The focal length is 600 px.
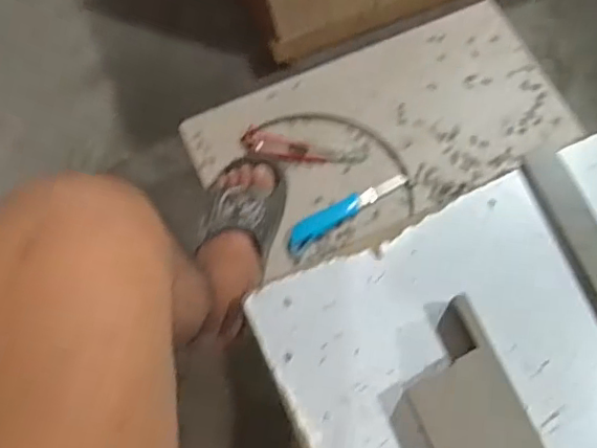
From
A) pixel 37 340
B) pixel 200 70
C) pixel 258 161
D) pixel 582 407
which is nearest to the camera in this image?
pixel 37 340

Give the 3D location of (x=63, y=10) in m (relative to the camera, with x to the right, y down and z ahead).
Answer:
(-0.779, -0.711, 2.066)

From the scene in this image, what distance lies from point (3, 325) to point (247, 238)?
1.746 feet

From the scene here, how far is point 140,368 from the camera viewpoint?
352mm

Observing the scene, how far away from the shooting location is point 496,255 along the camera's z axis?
74.5 cm

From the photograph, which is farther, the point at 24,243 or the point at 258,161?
the point at 258,161

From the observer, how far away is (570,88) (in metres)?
1.623

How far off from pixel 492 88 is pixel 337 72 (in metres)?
0.261

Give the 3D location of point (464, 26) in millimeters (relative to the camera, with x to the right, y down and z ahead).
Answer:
(286, -340, 1011)

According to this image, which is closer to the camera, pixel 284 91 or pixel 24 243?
pixel 24 243

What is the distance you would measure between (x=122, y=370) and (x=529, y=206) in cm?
58.3

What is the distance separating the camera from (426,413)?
670 mm

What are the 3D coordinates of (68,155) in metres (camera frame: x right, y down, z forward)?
(-0.657, -0.199, 1.794)

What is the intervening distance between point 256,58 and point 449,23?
99.9 cm

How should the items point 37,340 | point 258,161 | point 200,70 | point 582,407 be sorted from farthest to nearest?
point 200,70 → point 258,161 → point 582,407 → point 37,340

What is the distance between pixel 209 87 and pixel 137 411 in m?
1.536

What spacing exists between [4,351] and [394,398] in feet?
1.564

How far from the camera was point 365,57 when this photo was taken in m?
1.003

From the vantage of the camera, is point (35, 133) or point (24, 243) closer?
point (24, 243)

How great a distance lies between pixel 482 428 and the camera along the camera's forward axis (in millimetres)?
638

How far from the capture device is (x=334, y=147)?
3.159ft

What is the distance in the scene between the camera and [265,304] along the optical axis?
74.2 centimetres

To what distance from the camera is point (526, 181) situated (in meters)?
0.776
